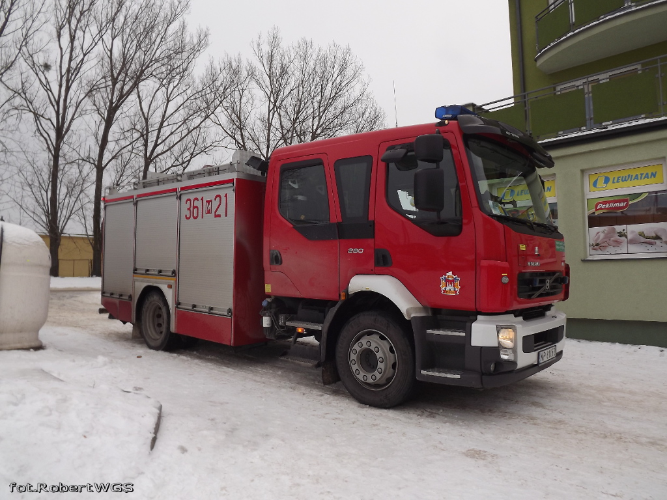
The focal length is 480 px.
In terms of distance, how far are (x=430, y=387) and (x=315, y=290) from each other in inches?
75.7

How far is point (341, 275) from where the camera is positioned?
5.27 metres

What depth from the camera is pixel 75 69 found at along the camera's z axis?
27.1m

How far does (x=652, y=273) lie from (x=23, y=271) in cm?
995

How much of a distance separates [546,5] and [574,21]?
194cm

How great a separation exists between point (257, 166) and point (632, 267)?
6891mm

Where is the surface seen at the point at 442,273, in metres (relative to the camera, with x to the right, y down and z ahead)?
(1.04, 0.22, 4.54)

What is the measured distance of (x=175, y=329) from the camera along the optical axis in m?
7.46

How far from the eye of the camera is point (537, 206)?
17.4ft

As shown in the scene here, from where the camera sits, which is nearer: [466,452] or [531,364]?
[466,452]

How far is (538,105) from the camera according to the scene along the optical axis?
412 inches

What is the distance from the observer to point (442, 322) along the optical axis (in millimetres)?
4621

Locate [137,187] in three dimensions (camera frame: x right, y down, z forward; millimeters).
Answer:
(-3589, -1137, 8734)

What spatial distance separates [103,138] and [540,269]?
28.6 m

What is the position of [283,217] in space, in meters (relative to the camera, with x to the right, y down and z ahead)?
(-0.62, -0.41, 5.93)

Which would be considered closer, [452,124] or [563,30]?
[452,124]

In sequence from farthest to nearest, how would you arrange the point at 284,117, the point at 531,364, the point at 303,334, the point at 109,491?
the point at 284,117, the point at 303,334, the point at 531,364, the point at 109,491

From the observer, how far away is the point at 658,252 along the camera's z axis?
28.0 feet

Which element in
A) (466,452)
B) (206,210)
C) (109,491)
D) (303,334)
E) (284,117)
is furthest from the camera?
(284,117)

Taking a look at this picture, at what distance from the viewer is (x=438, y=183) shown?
4.35 m

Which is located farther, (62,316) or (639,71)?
(62,316)

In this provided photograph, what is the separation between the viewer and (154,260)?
8.02 metres

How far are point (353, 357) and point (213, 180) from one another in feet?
11.0
